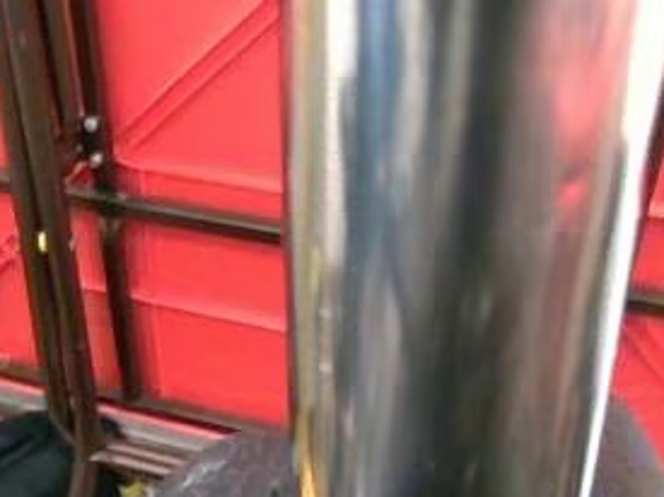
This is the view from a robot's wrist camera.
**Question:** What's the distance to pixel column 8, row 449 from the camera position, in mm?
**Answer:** approximately 984 mm

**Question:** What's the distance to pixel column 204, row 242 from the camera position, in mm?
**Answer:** approximately 771 mm

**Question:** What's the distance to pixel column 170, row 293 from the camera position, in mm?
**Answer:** approximately 810 mm

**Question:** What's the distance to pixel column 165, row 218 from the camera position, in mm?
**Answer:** approximately 764 mm

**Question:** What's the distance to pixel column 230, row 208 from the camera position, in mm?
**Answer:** approximately 748 mm

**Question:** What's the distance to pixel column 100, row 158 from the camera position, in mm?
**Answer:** approximately 742 mm

